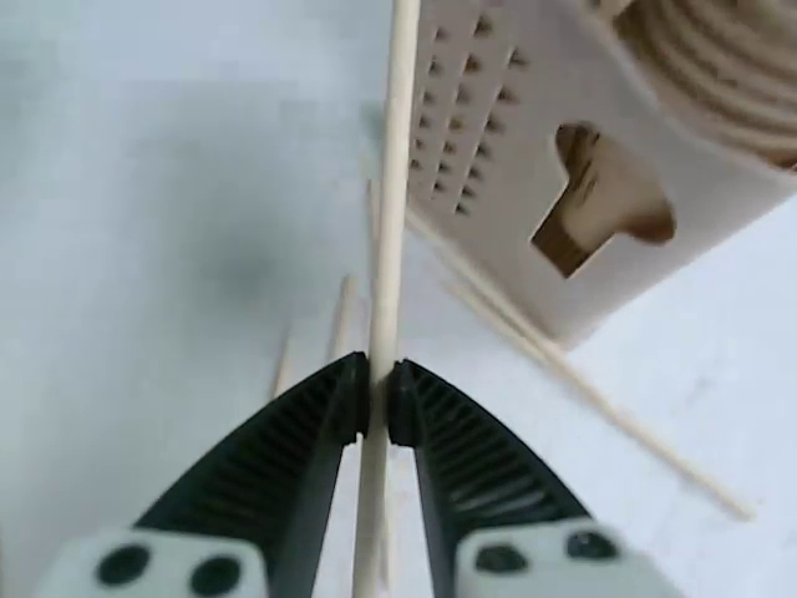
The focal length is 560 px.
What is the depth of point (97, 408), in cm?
25.0
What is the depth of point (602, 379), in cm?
27.8
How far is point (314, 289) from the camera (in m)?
0.275
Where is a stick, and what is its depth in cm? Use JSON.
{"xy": [543, 354], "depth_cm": 27.9}
